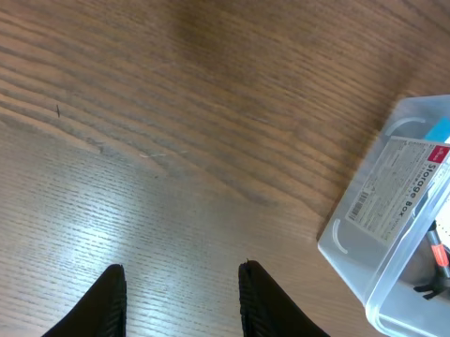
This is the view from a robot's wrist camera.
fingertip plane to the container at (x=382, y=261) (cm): 9
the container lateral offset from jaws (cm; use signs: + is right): 13
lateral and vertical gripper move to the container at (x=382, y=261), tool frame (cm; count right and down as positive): [13, 8]
